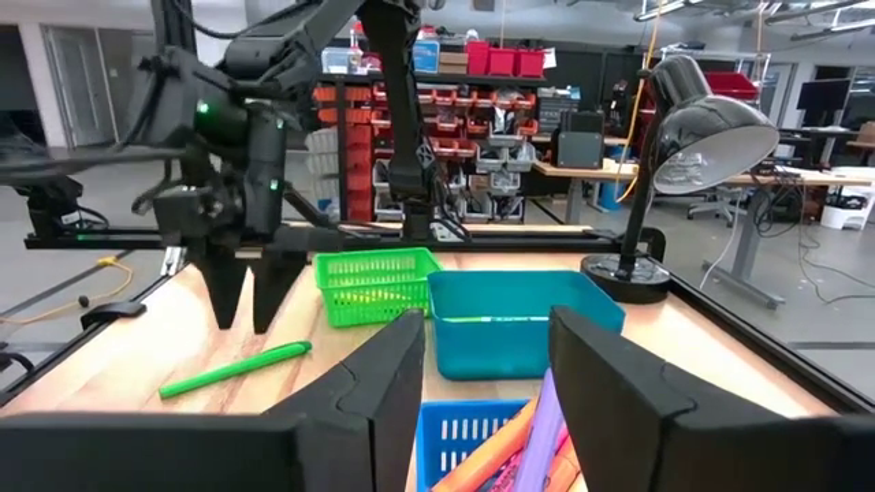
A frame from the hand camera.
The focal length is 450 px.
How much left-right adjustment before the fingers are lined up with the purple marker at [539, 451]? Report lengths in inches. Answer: right: 1.9
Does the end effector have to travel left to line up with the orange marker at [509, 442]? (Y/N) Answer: N
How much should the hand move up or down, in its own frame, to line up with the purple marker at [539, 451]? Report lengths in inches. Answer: down: 6.0
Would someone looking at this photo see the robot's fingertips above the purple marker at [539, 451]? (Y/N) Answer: Y
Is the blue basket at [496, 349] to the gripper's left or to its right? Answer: right
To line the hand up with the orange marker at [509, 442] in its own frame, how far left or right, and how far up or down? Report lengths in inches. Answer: right: 1.3; down: 6.1
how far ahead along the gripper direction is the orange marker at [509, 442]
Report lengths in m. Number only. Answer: 0.119
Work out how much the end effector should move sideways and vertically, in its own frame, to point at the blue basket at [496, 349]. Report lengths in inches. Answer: right: 1.6; down: 6.8
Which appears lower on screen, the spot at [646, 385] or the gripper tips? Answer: the spot at [646, 385]
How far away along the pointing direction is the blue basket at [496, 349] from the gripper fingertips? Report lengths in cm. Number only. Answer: 25.1
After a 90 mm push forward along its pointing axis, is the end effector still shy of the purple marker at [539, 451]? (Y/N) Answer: Y
